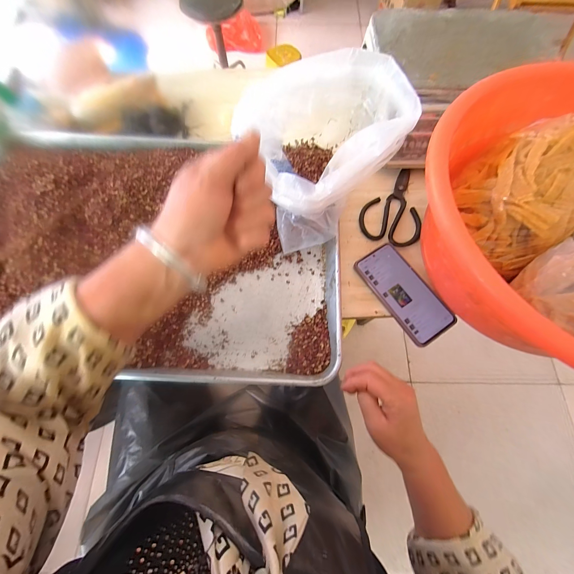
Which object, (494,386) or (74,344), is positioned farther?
(494,386)

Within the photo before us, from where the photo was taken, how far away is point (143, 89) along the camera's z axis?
0.53 metres

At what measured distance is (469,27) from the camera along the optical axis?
1.631 ft

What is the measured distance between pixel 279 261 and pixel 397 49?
0.46 m

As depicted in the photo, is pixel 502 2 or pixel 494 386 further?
pixel 502 2

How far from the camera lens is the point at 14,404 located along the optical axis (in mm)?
196

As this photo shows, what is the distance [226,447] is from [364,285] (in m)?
0.33

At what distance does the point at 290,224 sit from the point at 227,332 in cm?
19.9

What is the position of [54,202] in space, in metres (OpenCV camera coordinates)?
(-0.300, -0.108, 0.330)

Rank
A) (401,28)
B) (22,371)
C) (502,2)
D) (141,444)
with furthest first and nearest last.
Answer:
(502,2) → (401,28) → (141,444) → (22,371)

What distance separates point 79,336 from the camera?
197 mm

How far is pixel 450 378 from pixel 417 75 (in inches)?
42.70

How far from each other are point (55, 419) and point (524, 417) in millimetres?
1477

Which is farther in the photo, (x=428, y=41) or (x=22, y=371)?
(x=428, y=41)

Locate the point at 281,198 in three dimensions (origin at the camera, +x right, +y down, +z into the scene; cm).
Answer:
(-0.8, -12.0, 34.6)

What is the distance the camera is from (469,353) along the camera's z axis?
1.12 metres

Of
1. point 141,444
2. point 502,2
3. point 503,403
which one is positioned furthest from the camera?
point 502,2

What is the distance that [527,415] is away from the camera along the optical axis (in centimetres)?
103.5

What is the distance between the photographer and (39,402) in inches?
8.16

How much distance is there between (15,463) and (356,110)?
593 millimetres

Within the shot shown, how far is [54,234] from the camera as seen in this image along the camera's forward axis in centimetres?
32.4

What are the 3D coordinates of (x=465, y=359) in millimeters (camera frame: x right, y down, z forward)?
(776, 317, 1114)

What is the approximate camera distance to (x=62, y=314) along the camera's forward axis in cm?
19.5
